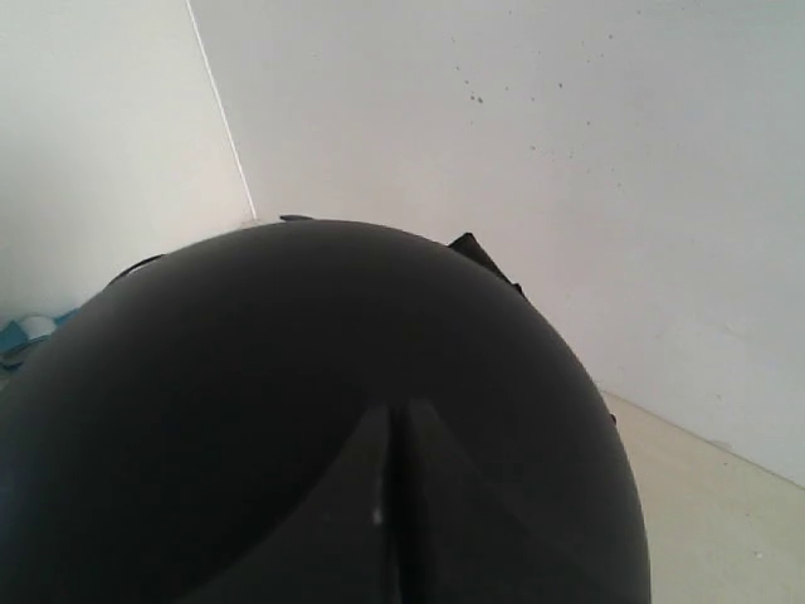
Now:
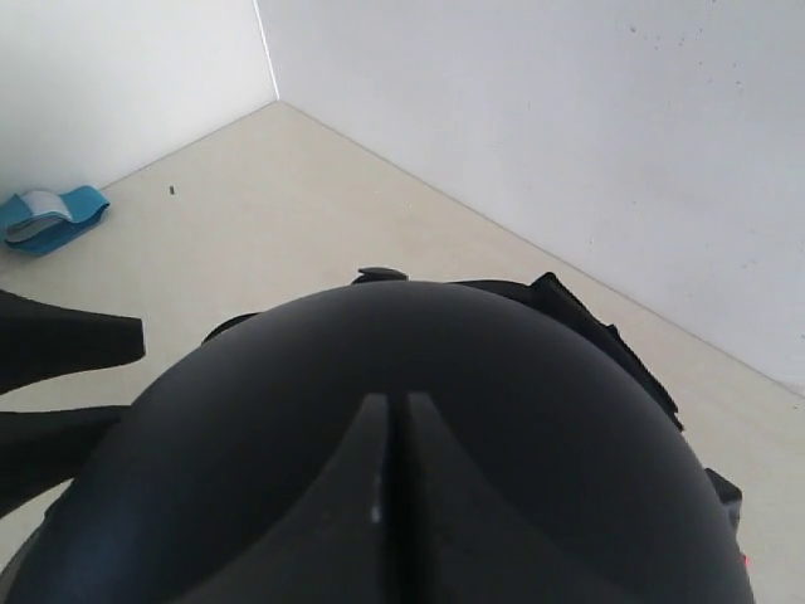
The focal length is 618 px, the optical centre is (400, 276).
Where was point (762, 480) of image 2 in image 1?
[698, 532]
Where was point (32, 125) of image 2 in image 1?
[30, 259]
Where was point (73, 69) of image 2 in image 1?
[69, 208]
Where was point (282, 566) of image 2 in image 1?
on the gripper
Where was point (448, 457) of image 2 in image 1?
on the gripper
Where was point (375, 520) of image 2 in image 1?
on the gripper
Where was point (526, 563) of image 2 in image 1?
on the gripper
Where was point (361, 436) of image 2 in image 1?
on the gripper
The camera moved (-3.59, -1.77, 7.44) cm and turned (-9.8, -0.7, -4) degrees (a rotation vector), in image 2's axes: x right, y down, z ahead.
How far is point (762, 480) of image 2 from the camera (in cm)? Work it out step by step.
Same point in image 1: (698, 532)
Lens distortion: small
Corrected for the turn = (698, 532) rotated by (9.8, 0.7, 4) degrees = (676, 435)
Shift in x = 676 - 762 = -86 px
Pixels from centre = 676 - 400 = 276 px
Depth = (focal length · move right - pixels from centre · move ahead) / shift = (618 · (-3.59) - 276 · 7.44) / (-86) = (-2218.62 - 2053.44) / (-86) = -4272.06 / (-86) = 49.7 cm
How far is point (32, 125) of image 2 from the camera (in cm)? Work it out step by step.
Same point in image 1: (30, 259)
Lens distortion: small
Corrected for the turn = (30, 259) rotated by (9.8, 0.7, 4) degrees = (38, 126)
Shift in x = 38 - 32 = 6 px, too small to triangulate
Depth ≈ 73.6 cm
